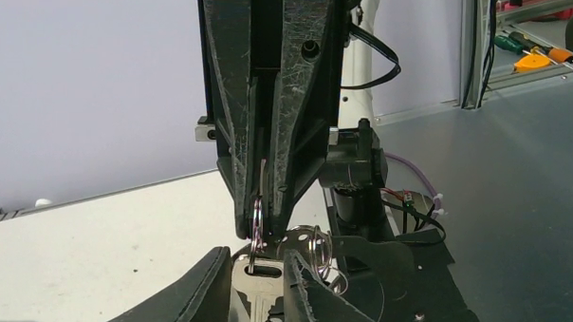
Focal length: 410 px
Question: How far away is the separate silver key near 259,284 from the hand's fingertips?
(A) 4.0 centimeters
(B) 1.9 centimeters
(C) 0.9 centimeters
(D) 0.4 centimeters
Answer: B

